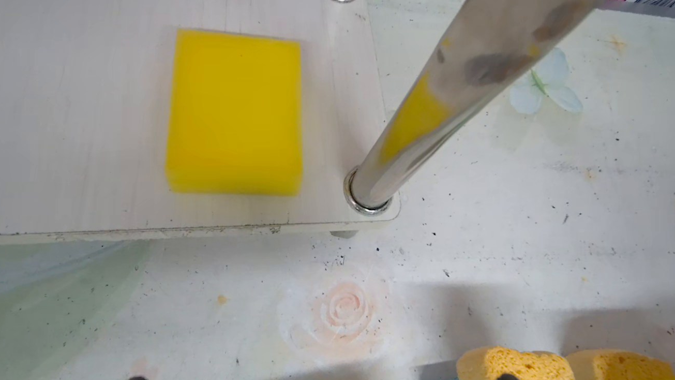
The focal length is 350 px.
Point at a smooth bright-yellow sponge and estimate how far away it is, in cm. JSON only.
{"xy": [234, 138], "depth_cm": 18.4}
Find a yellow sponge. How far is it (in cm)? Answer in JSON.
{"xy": [603, 367], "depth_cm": 24.3}
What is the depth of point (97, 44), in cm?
21.6
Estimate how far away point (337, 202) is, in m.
0.210
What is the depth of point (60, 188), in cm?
18.3
